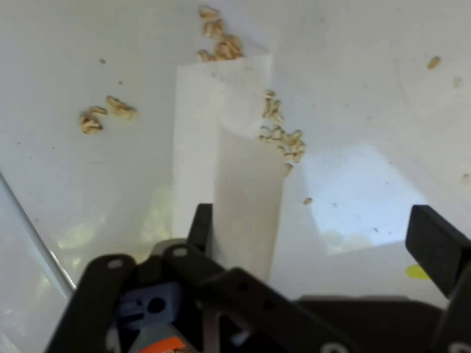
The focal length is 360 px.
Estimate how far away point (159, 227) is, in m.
0.26
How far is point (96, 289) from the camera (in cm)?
9.5
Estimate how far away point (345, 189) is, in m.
0.25
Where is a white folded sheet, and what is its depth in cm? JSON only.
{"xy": [248, 186], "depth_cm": 24.5}
